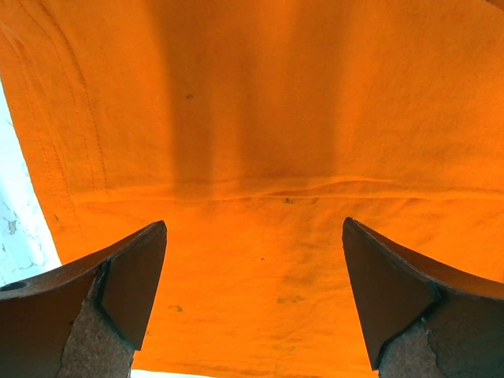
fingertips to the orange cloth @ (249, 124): 2 inches
